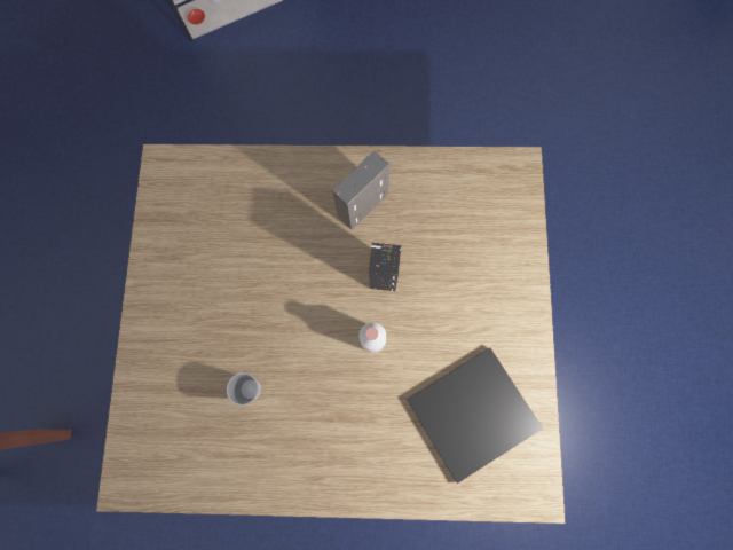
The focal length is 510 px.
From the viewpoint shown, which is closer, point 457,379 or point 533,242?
point 457,379

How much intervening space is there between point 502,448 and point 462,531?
711mm

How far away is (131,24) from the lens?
2308 millimetres

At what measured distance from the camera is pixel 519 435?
1.282 m

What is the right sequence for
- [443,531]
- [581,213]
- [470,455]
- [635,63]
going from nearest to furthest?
[470,455] < [443,531] < [581,213] < [635,63]

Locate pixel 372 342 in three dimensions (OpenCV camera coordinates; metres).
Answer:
(0.015, 0.162, 1.240)

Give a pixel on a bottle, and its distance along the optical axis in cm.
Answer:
[372, 337], 122.0 cm

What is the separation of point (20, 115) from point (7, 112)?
59 mm

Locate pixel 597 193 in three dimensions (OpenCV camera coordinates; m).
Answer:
(0.938, -0.333, 2.080)

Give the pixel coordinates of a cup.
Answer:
[243, 389]

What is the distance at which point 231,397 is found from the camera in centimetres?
127.2

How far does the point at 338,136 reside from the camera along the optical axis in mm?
2161

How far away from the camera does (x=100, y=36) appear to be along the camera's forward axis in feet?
7.541

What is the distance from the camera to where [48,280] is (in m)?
2.048

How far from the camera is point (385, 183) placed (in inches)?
53.52

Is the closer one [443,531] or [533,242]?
[533,242]

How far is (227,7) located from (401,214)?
5.015 feet

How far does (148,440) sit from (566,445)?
1.415 m

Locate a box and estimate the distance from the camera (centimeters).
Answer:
[362, 189], 125.0 centimeters

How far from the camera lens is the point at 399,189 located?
1.462 metres
